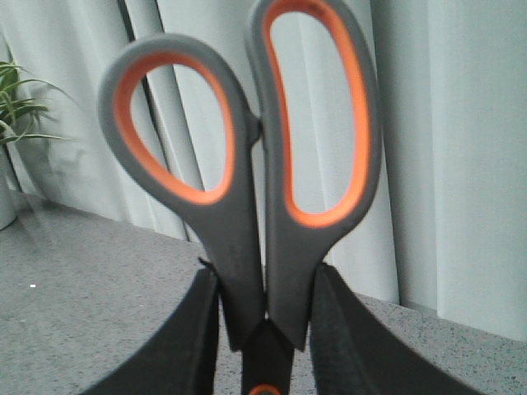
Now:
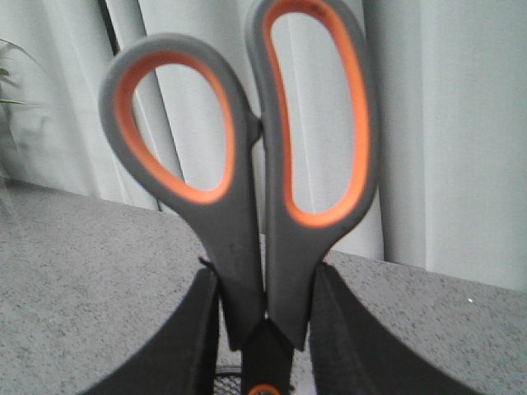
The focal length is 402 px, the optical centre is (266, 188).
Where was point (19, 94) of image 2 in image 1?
[58, 129]
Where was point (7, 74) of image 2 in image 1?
[47, 110]
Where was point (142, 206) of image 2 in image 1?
[171, 235]
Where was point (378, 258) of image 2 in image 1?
[393, 302]
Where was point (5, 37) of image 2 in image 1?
[44, 78]
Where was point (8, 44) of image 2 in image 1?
[47, 85]
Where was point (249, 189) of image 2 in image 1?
moved
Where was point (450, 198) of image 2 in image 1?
[459, 257]
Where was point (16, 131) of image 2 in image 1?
[54, 160]
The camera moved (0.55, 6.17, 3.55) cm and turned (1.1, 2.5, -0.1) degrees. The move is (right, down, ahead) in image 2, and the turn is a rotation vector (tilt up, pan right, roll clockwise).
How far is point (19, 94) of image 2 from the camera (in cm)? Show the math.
In image 1: (58, 129)
Lens distortion: small
Without the rotation = (58, 129) rotated by (-1.1, -2.5, 0.1) degrees = (36, 135)
Shift in y = 135 - 94 = 41 px
Pixels from centre = 135 - 188 = -53 px
Depth = (focal length * move down - pixels from centre * move ahead) / shift = (402 * 6.17 - (-53) * 3.55) / 41 = (2480.34 - (-188.15)) / 41 = 2668.49 / 41 = 65.1 cm
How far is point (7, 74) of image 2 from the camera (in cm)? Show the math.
In image 1: (47, 110)
Lens distortion: small
Without the rotation = (47, 110) rotated by (-1.1, -2.5, 0.1) degrees = (25, 116)
Shift in y = 116 - 74 = 42 px
Pixels from centre = 116 - 188 = -72 px
Depth = (focal length * move down - pixels from centre * move ahead) / shift = (402 * 6.17 - (-72) * 3.55) / 42 = (2480.34 - (-255.6)) / 42 = 2735.94 / 42 = 65.1 cm
